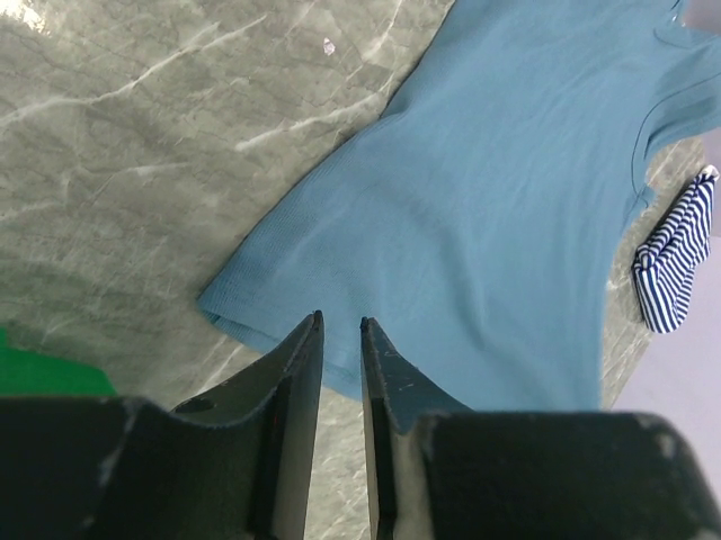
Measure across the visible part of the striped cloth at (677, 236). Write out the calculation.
Physical size ≈ 22.5 cm
Edge pixels: (646, 323), (703, 169)
Apparent size = √((703 − 646)² + (323 − 169)²) = 164 px
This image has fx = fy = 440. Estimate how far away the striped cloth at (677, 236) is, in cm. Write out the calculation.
Depth = focal length × physical size ÷ apparent size = 440 × 22.5 ÷ 164 = 60.4 cm
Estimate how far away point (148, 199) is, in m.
0.185
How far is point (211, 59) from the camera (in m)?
0.180
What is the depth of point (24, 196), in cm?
15.9
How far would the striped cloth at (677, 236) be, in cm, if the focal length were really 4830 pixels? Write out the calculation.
Depth = focal length × physical size ÷ apparent size = 4830 × 22.5 ÷ 164 = 662.7 cm
